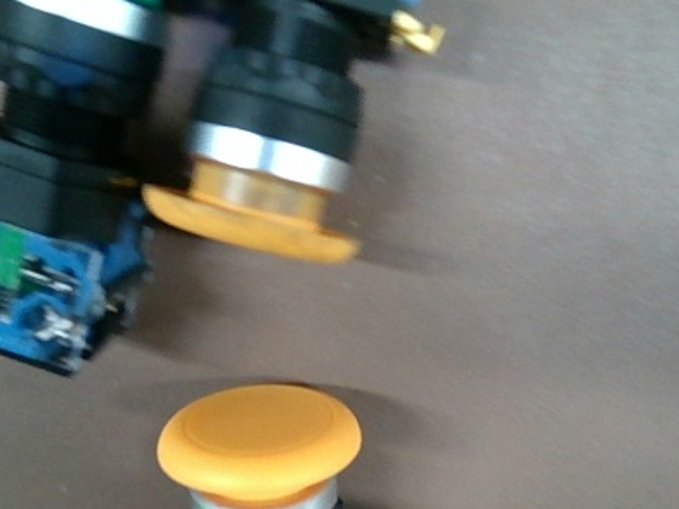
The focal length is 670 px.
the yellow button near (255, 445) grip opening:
3.8 cm.
